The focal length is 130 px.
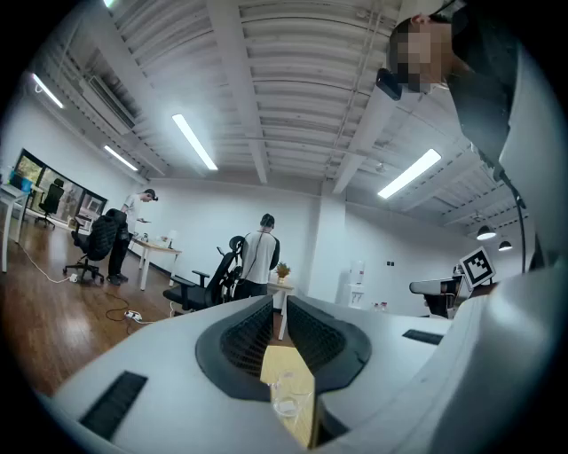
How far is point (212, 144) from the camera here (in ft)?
7.595

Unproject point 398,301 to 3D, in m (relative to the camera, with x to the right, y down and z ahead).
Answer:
(2.625, 1.721, 2.254)

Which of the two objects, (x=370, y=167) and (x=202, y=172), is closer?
(x=370, y=167)

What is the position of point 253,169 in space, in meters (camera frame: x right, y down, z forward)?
(-0.716, -1.335, 3.030)

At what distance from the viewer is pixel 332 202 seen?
2.667 meters

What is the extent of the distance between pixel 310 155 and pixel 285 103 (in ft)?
3.385

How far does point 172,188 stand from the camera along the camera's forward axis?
3.142 m

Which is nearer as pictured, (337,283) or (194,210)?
(337,283)

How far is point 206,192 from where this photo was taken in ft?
9.946

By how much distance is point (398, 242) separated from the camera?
256.9cm

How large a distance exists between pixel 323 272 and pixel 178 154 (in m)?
4.408

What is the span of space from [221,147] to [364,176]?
9.869 feet

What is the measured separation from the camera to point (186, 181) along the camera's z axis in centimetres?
315.6

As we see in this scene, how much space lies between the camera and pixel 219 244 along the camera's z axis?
106.89 inches

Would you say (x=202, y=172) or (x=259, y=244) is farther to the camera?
(x=202, y=172)

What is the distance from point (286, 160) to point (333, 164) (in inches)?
36.20

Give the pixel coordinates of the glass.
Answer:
[291,396]

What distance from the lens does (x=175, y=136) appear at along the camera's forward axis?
2.003m
